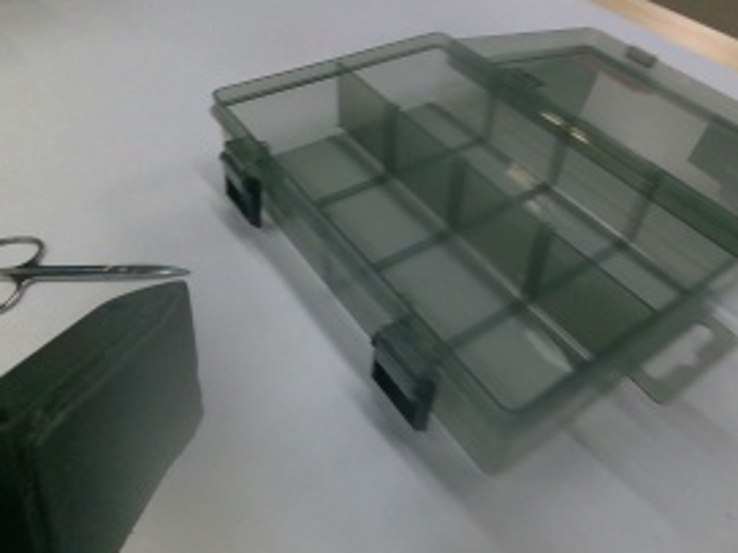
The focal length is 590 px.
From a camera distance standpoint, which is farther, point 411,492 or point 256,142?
point 256,142

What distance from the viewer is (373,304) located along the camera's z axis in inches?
7.56

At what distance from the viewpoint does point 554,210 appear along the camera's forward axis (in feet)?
0.883

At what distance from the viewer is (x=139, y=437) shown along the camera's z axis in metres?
0.077

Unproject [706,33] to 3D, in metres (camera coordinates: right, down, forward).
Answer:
(0.270, -0.194, 0.440)

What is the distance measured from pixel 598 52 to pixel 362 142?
0.188 meters

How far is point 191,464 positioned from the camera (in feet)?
0.621

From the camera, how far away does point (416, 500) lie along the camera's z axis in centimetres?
17.9

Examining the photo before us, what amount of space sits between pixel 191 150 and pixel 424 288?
146 mm

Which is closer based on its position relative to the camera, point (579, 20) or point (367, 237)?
point (367, 237)

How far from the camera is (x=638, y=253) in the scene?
0.812 ft

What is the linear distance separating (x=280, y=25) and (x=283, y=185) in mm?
226

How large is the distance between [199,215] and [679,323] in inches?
7.88

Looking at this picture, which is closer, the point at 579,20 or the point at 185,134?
the point at 185,134

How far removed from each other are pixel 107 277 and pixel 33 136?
0.391ft

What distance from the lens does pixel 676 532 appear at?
168 millimetres

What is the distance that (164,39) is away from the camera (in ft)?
1.271

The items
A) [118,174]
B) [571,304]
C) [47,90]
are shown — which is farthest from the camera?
[47,90]

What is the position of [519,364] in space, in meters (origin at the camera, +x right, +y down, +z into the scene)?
(0.055, 0.032, 0.211)

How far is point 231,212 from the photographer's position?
270mm

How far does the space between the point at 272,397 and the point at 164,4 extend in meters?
0.342

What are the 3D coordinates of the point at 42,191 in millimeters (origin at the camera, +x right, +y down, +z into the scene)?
(-148, -39, 283)

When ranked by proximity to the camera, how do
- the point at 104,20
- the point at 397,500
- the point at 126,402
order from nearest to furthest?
the point at 126,402 → the point at 397,500 → the point at 104,20
